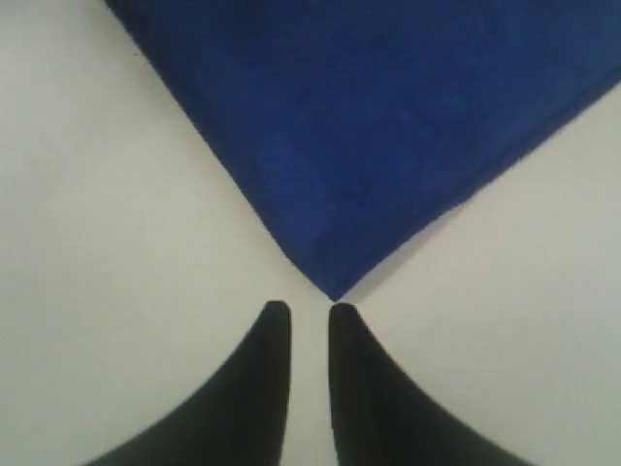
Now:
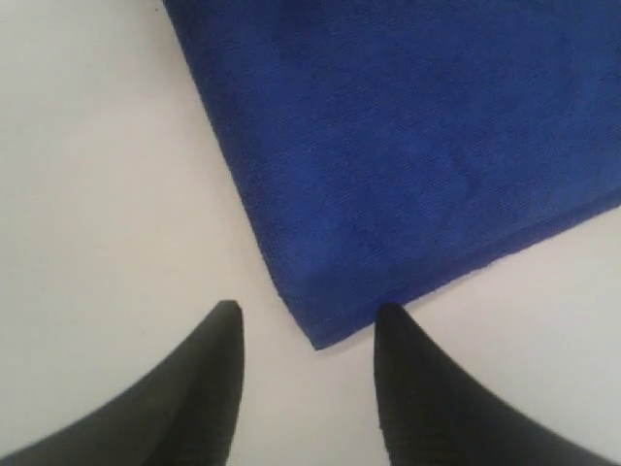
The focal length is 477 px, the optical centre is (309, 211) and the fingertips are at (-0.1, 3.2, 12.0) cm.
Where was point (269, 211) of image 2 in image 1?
[265, 194]
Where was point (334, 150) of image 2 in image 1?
[308, 131]
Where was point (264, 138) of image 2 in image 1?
[248, 134]
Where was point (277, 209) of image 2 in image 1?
[272, 191]
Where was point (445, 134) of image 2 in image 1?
[403, 92]
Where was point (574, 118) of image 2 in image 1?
[516, 51]
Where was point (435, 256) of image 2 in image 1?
[417, 200]
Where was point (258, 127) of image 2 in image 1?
[241, 126]
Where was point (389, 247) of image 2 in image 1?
[376, 200]
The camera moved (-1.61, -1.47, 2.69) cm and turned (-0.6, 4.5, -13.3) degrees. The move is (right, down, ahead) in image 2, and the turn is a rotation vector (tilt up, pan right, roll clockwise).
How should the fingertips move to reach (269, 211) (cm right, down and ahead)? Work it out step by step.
In image 1: (265, 194)
Lens distortion: small
Corrected for the turn = (265, 194) rotated by (0.6, -4.5, 13.3) degrees = (233, 175)
Shift in x = 233 − 269 = -36 px
Pixels from centre = 233 − 309 = -76 px
Depth = (focal length × move right − pixels from centre × move ahead) / shift = (477 × (-1.61) − (-76) × 2.69) / (-36) = (-767.97 − (-204.44)) / (-36) = -563.53 / (-36) = 15.7 cm
Right of the camera = (x − centre x) × depth / focal length = (269 − 309) × 15.7 / 477 = -1.3 cm
Down from the camera = (y − centre y) × depth / focal length = (211 − 211) × 15.7 / 477 = 0.0 cm
Offset = (right, down, depth) − fingertips = (-1.3, 0.0, 15.7) − (-0.1, 3.2, 12.0) = (-1.2, -3.2, 3.7) cm
Between the fingers? no
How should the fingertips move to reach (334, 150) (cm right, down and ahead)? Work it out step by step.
In image 1: (308, 131)
Lens distortion: small
Corrected for the turn = (308, 131) rotated by (0.6, -4.5, 13.3) degrees = (290, 123)
Shift in x = 290 − 334 = -44 px
Pixels from centre = 290 − 309 = -19 px
Depth = (focal length × move right − pixels from centre × move ahead) / shift = (477 × (-1.61) − (-19) × 2.69) / (-44) = (-767.97 − (-51.11)) / (-44) = -716.86 / (-44) = 16.3 cm
Right of the camera = (x − centre x) × depth / focal length = (334 − 309) × 16.3 / 477 = 0.9 cm
Down from the camera = (y − centre y) × depth / focal length = (150 − 211) × 16.3 / 477 = -2.1 cm
Offset = (right, down, depth) − fingertips = (0.9, -2.1, 16.3) − (-0.1, 3.2, 12.0) = (1.0, -5.3, 4.3) cm
Between the fingers? no
